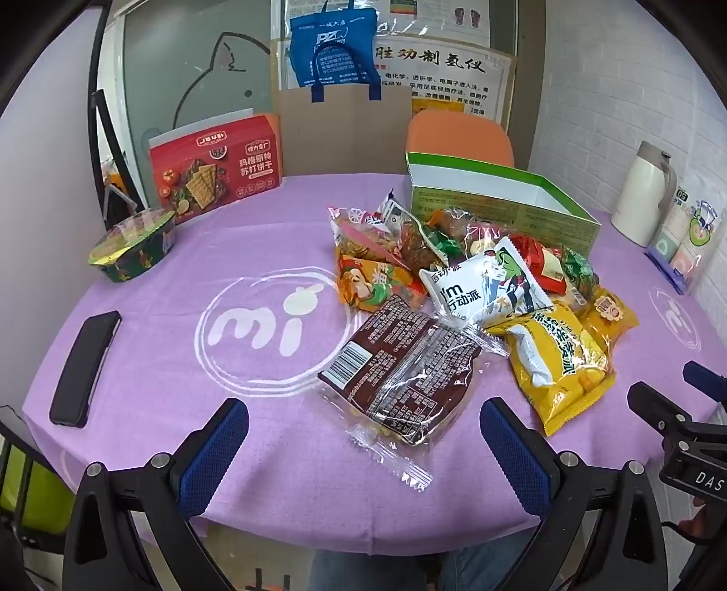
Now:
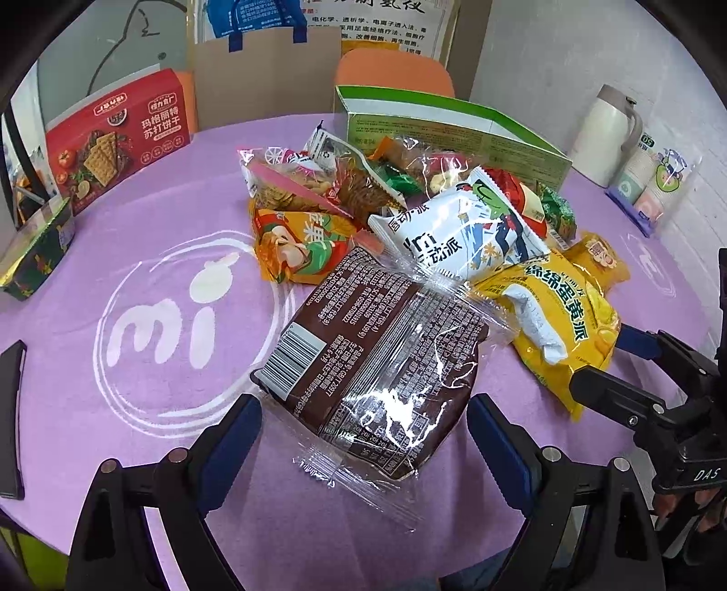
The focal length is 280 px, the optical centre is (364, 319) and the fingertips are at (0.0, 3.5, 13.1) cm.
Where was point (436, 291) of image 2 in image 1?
[446, 324]
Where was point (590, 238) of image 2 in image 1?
[600, 294]
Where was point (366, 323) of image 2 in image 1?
[399, 343]
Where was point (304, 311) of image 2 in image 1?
[358, 334]
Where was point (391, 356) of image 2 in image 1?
[414, 363]
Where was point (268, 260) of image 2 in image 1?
[345, 290]
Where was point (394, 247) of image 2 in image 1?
[433, 293]
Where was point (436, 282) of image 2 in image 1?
[447, 319]
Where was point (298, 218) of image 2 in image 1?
[370, 265]
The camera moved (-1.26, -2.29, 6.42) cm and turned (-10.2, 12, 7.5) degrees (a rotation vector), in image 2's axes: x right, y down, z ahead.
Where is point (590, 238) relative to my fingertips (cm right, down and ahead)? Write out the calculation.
Match in image 1: (600, 294)
Lens distortion: noticeable, but triangulation still works here
Without the rotation = (600, 294) rotated by (10.2, -12, -7.5) degrees = (513, 225)
Parallax in x = 513 − 590 = -77 px
Pixels from centre = 513 − 364 = 149 px
Depth = (focal length × move right − pixels from centre × move ahead) ÷ parallax = (280 × (-1.26) − 149 × 6.42) ÷ (-77) = (-352.8 − 956.58) ÷ (-77) = -1309.38 ÷ (-77) = 17.0 cm
Right of the camera ≈ 18.9 cm
Down from the camera ≈ -6.8 cm
Offset = (right, down, depth) − fingertips = (18.9, -6.8, 17.0) − (0.0, 3.5, 13.1) = (18.9, -10.3, 3.9) cm
Between the fingers? no
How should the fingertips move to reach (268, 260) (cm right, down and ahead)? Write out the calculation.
Match in image 1: (345, 290)
Lens distortion: too large to triangulate
Estimated depth ≈ 13.7 cm
Right of the camera ≈ -5.0 cm
Down from the camera ≈ -3.1 cm
Offset = (right, down, depth) − fingertips = (-5.0, -3.1, 13.7) − (0.0, 3.5, 13.1) = (-5.0, -6.6, 0.6) cm
Between the fingers? no
